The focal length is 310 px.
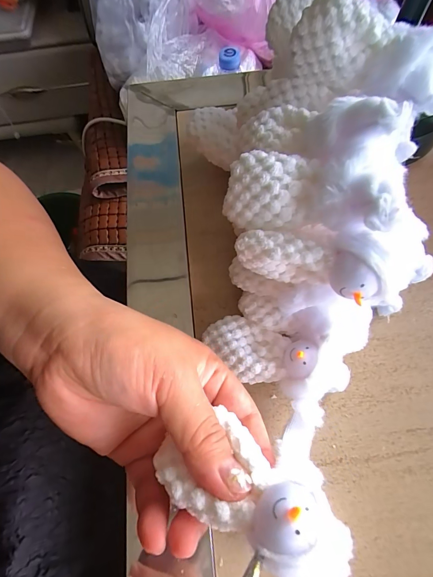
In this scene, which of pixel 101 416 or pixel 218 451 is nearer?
pixel 218 451

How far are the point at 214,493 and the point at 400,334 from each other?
0.562ft

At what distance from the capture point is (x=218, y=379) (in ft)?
0.524

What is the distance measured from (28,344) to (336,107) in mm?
184

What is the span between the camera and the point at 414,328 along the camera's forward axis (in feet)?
0.713

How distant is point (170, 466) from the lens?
0.423 feet

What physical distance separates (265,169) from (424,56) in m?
0.098

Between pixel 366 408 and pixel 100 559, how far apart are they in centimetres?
20.3

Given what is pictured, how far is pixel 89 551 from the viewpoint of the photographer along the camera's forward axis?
0.202m

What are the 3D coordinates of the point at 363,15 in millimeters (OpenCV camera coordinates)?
(72, -133, 149)

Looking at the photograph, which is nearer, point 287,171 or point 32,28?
point 287,171

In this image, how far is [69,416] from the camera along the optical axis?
0.455 ft

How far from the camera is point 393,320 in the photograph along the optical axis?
0.722 ft

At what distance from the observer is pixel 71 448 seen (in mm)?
211

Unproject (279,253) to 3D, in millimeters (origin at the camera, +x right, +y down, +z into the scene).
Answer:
(31, -17, 149)

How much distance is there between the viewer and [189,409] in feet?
0.413

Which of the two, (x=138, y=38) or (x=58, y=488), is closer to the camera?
(x=58, y=488)

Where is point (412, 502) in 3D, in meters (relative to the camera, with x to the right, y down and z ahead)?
(0.114, 0.125, 0.179)

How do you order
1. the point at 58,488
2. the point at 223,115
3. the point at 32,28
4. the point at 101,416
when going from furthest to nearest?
the point at 32,28 → the point at 223,115 → the point at 58,488 → the point at 101,416

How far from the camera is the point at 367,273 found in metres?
0.137

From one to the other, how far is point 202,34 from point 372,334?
0.578 meters

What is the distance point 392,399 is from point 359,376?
0.024 m

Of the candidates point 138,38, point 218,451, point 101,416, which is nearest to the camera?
point 218,451
